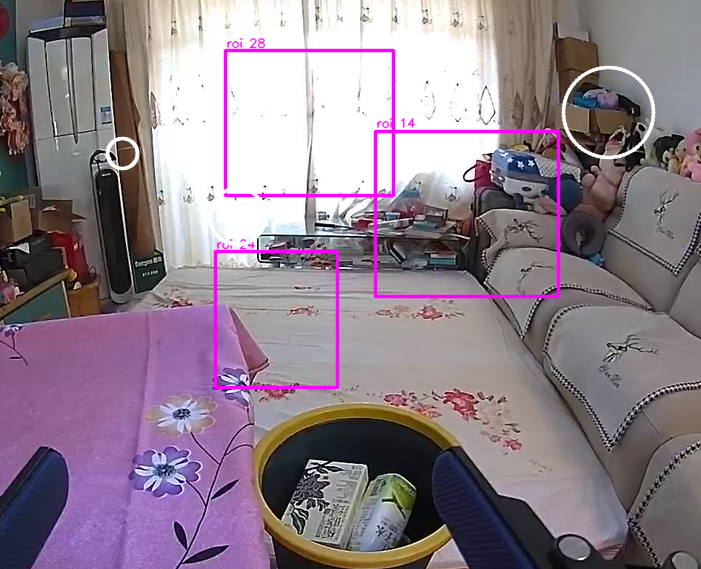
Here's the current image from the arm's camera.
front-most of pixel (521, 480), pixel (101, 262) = Pixel (521, 480).
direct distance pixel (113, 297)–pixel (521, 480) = 2.36 meters.
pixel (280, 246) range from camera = 2.77 meters.
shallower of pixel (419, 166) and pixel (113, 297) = Pixel (113, 297).
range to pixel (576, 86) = 2.53 meters.
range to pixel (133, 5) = 2.43 meters.
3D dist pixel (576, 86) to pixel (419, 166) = 1.25 meters.
